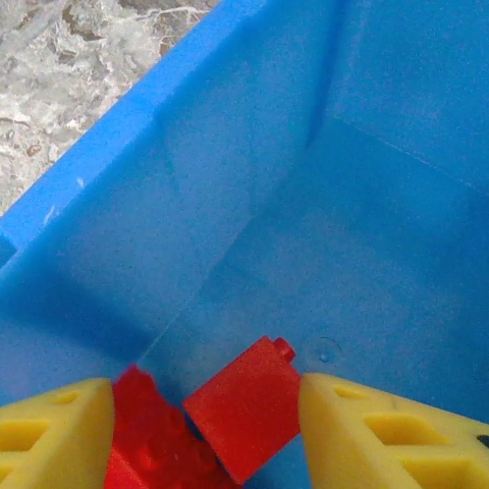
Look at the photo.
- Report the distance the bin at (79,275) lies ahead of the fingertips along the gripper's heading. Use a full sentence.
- Counting only the direction the gripper points, the bin at (79,275) is ahead of the jaw tips by 1.8 cm.
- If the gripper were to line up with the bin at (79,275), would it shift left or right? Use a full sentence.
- Relative to the end effector, the bin at (79,275) falls on the left.
